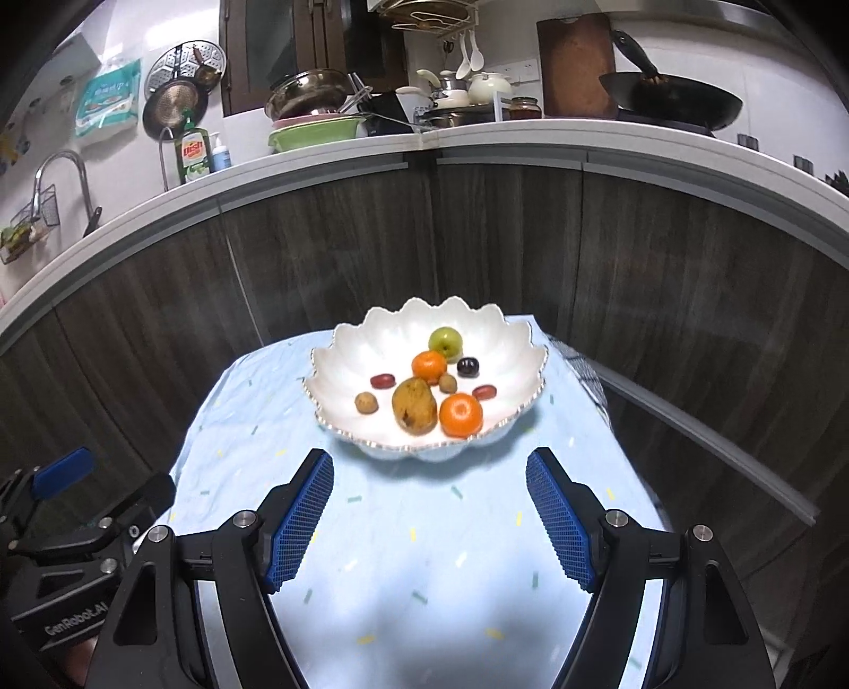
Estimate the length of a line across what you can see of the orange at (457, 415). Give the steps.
Real size: about 4.6 cm
Endpoints: (439, 415), (483, 415)
Apparent size = 483 - 439 = 44 px
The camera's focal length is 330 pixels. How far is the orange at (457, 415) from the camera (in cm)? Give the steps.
Distance = focal length * real size / apparent size = 330 * 4.6 / 44 = 34.5 cm
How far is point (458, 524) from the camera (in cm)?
26.8
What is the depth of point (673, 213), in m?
0.288
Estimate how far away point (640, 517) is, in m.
0.231
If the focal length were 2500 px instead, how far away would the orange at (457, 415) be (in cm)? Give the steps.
Distance = focal length * real size / apparent size = 2500 * 4.6 / 44 = 261.4 cm
